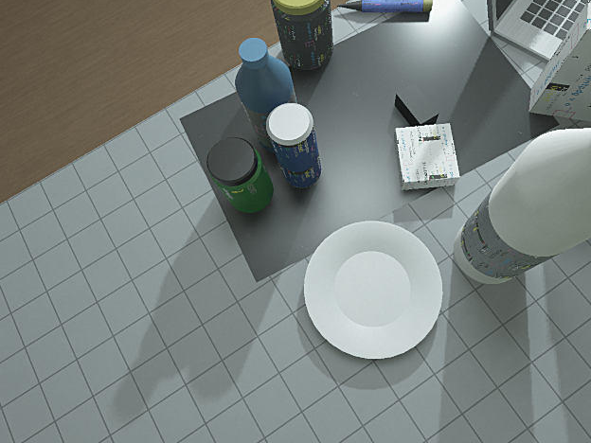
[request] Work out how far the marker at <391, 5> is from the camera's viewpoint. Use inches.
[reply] 26.0 in
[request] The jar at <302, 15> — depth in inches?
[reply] 22.0 in
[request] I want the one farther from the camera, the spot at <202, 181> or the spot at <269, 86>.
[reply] The spot at <202, 181>
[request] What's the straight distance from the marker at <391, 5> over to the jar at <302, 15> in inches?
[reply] 7.3 in
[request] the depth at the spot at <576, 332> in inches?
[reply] 19.9 in
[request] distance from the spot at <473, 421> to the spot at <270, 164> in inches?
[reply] 16.3 in
